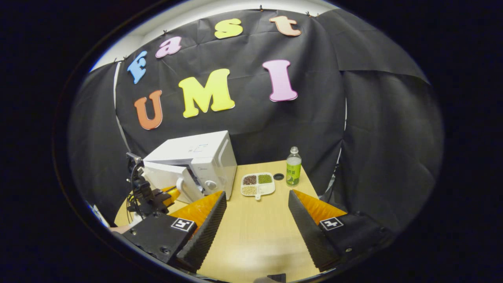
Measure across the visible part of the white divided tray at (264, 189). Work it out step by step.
Actual size ≈ 16.1 cm
Opposite edges: (240, 188), (274, 185)
Size in pixels = √((274 − 240)² + (188 − 185)²) = 34 px
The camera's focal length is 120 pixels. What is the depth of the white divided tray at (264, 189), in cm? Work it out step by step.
Depth = focal length × actual size / size in pixels = 120 × 16.1 / 34 = 56.8 cm
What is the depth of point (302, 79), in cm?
62.3
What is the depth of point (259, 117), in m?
0.745
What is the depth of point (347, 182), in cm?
79.2
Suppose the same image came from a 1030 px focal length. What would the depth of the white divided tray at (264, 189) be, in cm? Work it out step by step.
Depth = focal length × actual size / size in pixels = 1030 × 16.1 / 34 = 487.7 cm
